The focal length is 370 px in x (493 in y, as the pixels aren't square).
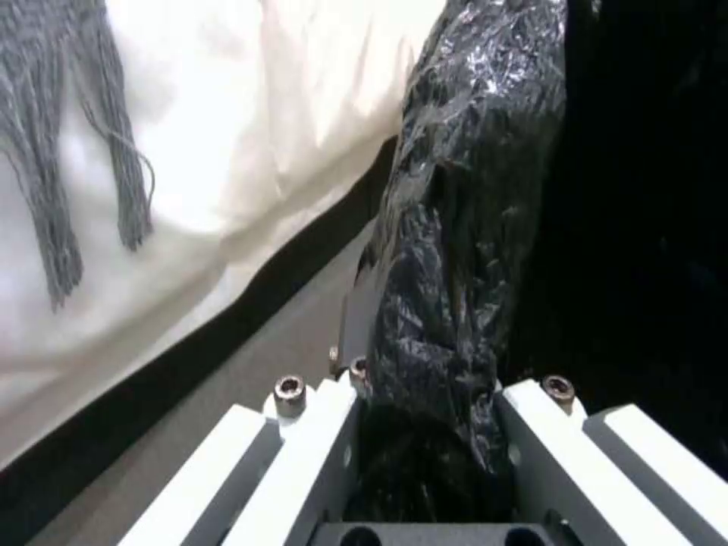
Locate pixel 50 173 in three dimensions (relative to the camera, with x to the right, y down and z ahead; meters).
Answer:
(-0.168, -0.041, 0.195)

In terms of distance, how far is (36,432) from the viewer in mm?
232

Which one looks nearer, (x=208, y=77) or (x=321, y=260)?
(x=208, y=77)

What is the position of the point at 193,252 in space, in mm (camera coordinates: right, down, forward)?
(-126, -12, 270)

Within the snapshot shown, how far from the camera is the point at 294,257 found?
0.455m

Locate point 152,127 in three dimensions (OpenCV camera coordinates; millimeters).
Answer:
(-136, -71, 234)

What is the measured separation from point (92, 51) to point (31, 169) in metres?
0.059

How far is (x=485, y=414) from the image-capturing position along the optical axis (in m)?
0.088

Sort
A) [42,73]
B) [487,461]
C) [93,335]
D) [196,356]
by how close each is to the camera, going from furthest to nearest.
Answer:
[196,356] > [93,335] > [42,73] > [487,461]

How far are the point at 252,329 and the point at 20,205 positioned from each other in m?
0.252

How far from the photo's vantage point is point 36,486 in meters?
0.260

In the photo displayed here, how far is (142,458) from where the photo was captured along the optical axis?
0.352 meters

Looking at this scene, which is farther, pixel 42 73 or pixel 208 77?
pixel 208 77

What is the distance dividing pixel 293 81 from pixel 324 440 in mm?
308

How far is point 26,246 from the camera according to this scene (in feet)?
0.625

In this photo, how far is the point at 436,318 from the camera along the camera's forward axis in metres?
0.090

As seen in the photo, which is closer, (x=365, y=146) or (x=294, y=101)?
(x=294, y=101)

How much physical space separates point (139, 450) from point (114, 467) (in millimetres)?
22

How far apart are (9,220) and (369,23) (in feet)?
1.188

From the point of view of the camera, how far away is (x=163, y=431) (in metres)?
0.360

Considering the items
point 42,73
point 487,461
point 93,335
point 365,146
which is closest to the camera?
point 487,461

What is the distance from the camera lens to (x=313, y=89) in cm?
35.9

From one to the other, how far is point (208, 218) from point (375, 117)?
0.829 feet
